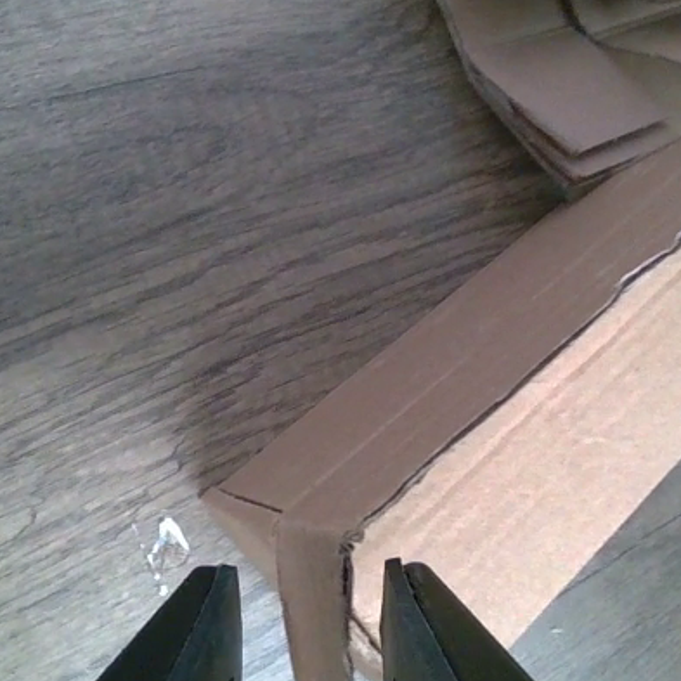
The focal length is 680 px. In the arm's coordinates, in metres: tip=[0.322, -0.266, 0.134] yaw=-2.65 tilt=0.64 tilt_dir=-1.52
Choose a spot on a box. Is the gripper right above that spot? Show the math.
Box: pixel (512, 428)
Where the gripper would land: (192, 520)
Offset right in the picture: about 0.054 m
Offset up in the picture: about 0.025 m
Picture right, in the arm's axes = (cos(yaw), sin(yaw)) = (cos(-2.65), sin(-2.65)) = (-0.882, -0.472)
Picture up, in the arm's axes = (-sin(yaw), cos(yaw)) = (0.472, -0.882)
Move = offset right * picture right + offset up * picture up = 0.054 * (-0.882, -0.472) + 0.025 * (0.472, -0.882) = (-0.036, -0.048) m
New position = tip + move = (0.322, -0.266) + (-0.036, -0.048) = (0.286, -0.314) m
Length of the move = sqrt((-0.036)^2 + (-0.048)^2) = 0.060 m
Lined up (within 0.02 m)? 0.060 >= 0.02, so no
